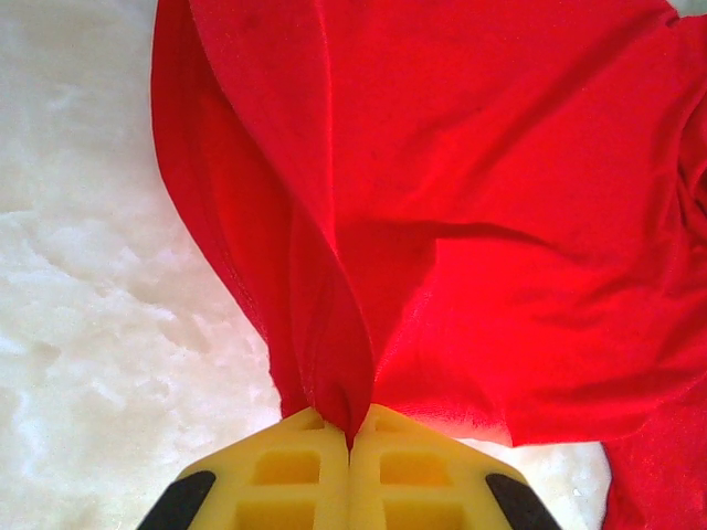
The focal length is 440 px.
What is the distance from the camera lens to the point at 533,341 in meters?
0.32

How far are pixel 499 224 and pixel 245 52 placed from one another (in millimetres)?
199

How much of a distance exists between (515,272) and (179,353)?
0.23 metres

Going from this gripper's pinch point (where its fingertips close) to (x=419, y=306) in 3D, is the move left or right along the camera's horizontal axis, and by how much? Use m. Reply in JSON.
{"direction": "right", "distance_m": 0.044}

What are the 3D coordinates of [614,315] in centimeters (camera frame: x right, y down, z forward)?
(21.6, 3.7, 34.6)

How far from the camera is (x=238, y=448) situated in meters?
0.07

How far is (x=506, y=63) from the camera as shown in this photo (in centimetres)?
32.5

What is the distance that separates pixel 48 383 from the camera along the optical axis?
0.20m

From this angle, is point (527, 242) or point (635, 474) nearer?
point (527, 242)

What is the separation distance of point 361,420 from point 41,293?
0.638 ft

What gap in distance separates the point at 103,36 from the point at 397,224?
19.1 centimetres

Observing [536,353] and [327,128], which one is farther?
[536,353]

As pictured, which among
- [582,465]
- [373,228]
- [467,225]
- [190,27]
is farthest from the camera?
[582,465]

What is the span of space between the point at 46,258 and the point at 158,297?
0.05 metres

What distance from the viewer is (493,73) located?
0.32 meters

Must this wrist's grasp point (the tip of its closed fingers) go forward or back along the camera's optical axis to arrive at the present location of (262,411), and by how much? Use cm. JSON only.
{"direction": "forward", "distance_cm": 15.0}

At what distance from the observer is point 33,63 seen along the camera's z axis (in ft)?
0.69

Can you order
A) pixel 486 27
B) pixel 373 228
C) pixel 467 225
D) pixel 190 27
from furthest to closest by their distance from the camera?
pixel 486 27
pixel 467 225
pixel 373 228
pixel 190 27

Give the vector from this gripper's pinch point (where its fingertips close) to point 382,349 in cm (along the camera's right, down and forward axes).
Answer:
(2.0, 1.3, 15.9)

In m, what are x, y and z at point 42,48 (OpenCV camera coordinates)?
(-0.150, -0.109, 0.213)

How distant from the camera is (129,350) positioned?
0.719ft

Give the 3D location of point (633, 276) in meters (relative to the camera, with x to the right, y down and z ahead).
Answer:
(0.238, 0.007, 0.357)

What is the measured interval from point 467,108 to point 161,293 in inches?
9.24

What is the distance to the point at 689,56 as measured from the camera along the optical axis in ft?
1.34

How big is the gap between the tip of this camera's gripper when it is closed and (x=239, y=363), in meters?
0.16

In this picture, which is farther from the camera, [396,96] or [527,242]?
[527,242]

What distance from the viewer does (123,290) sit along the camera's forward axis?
8.66 inches
